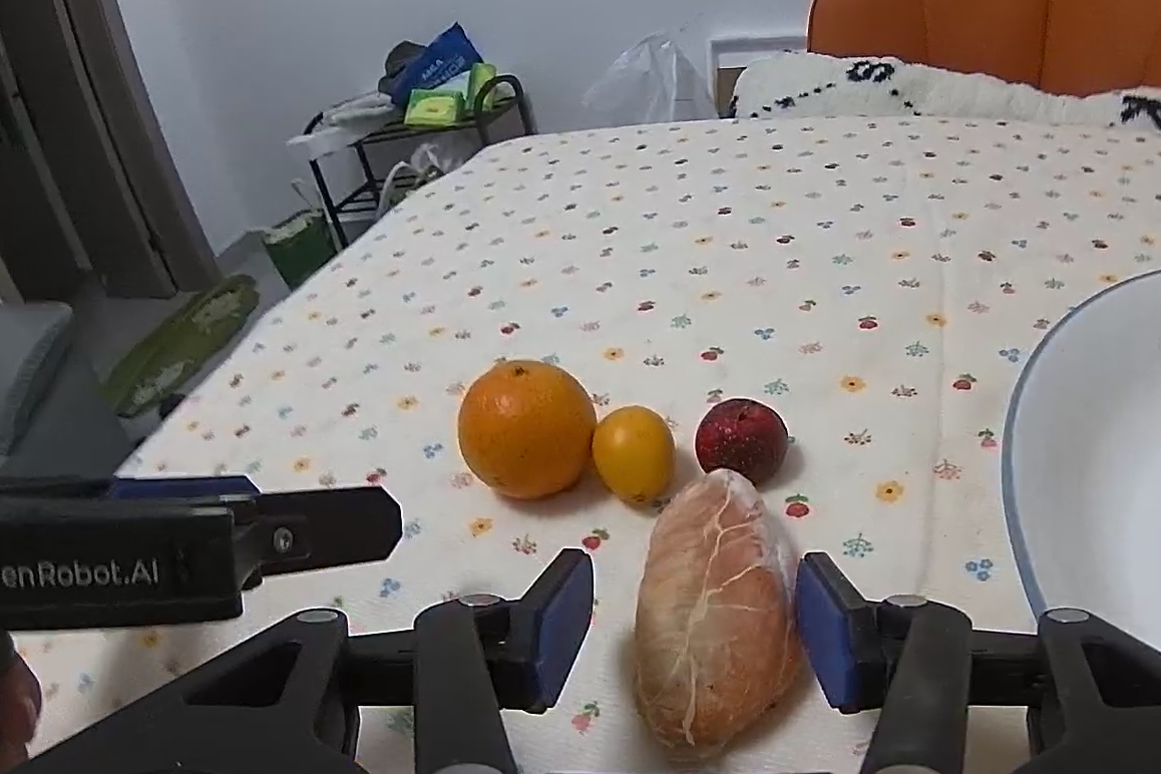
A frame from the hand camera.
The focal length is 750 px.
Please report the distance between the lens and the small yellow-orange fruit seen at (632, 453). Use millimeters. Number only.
206
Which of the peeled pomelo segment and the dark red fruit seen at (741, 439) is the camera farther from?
dark red fruit
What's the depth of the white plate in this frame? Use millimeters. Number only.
180
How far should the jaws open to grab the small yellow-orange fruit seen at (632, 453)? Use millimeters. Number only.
24
